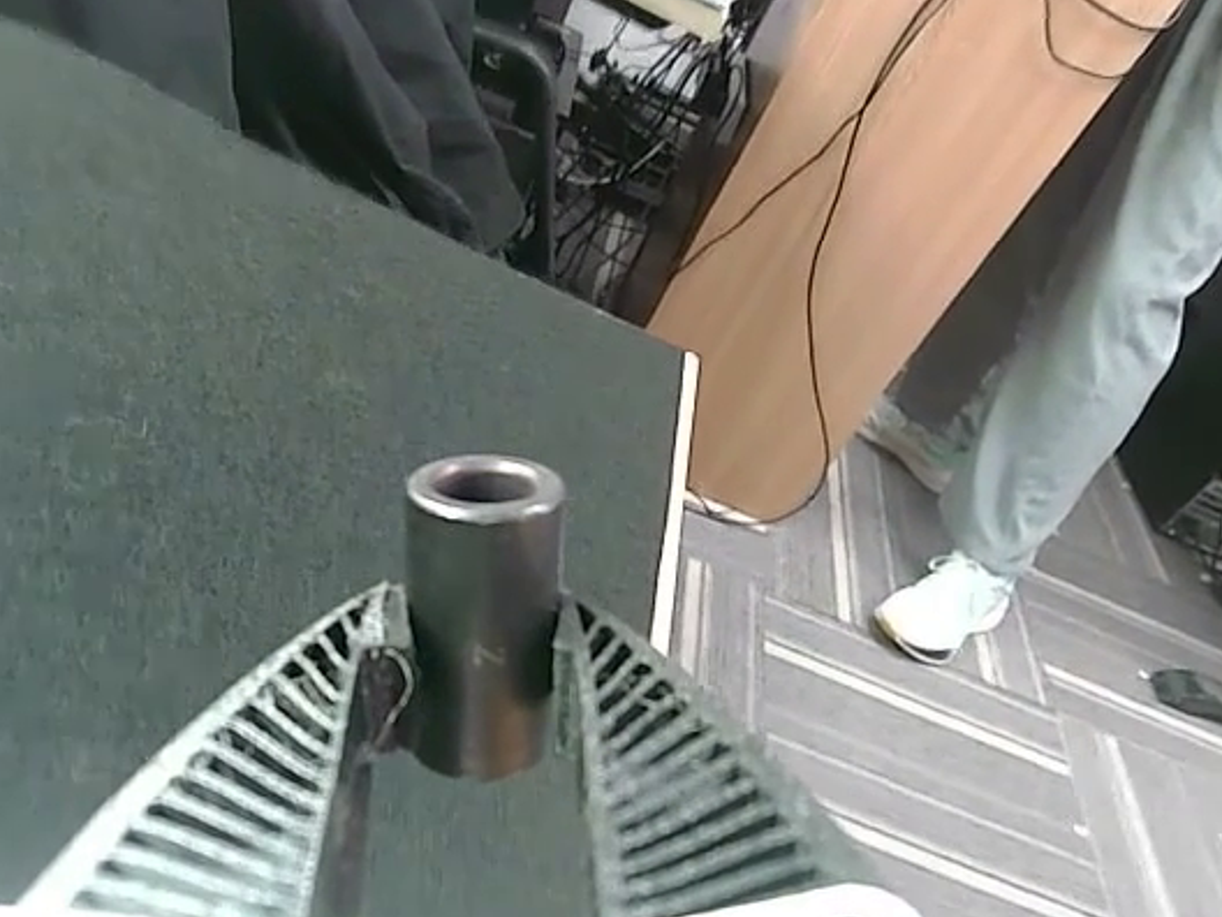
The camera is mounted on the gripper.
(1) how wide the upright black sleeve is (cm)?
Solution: To grasp the upright black sleeve, the gripper must open about 1.8 centimetres.
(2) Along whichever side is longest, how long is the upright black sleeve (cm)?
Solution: The estimate for the length of the upright black sleeve is 4.0 centimetres.
